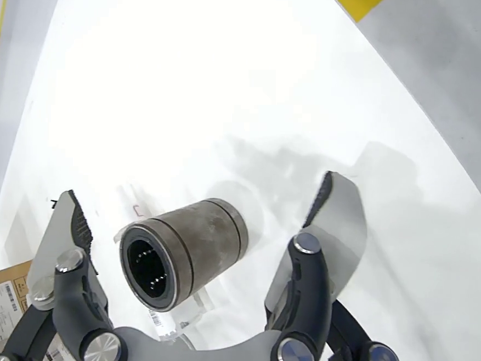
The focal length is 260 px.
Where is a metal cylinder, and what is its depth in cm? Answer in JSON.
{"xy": [173, 253], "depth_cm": 13.8}
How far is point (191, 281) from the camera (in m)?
0.146
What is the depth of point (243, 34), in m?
0.159
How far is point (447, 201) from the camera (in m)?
0.108
